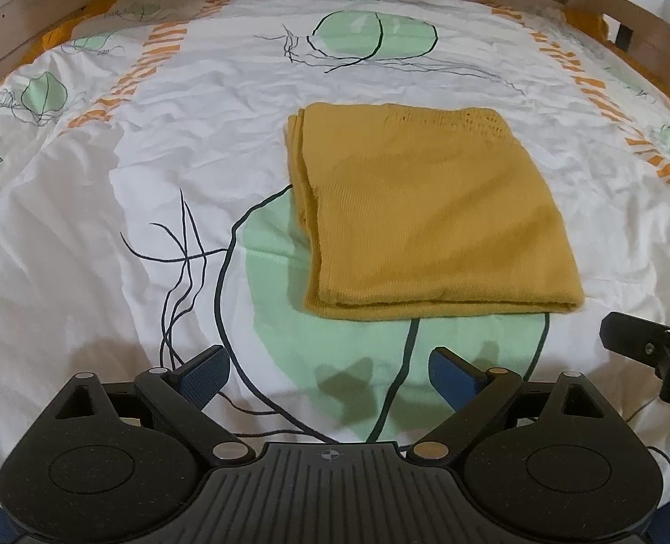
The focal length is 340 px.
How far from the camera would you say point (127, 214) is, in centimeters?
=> 25.2 cm.
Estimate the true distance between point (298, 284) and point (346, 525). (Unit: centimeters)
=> 17.3 cm.
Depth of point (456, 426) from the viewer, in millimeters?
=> 69 mm.
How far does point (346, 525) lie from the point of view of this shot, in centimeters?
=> 4.3 cm.
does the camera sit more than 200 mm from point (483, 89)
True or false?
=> True.
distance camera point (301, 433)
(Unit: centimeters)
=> 16.9 cm.
